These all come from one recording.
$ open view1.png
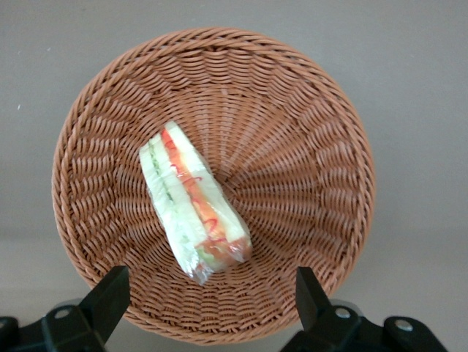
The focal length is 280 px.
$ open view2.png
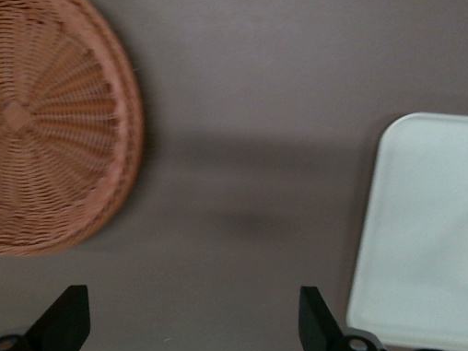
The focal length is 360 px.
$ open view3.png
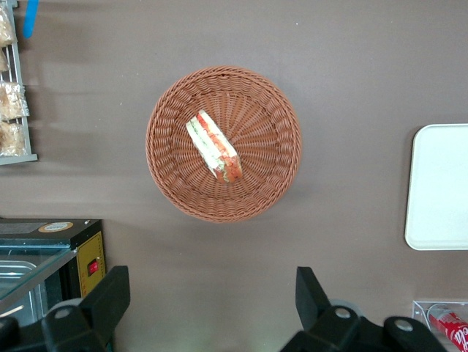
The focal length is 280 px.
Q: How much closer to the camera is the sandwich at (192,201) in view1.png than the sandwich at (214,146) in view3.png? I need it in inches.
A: 10.8 inches
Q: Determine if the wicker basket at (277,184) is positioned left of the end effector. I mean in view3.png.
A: no
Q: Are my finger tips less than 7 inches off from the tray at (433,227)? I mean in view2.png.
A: no
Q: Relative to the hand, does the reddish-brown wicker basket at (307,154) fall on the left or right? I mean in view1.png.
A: right
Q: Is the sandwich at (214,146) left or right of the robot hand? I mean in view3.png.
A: left
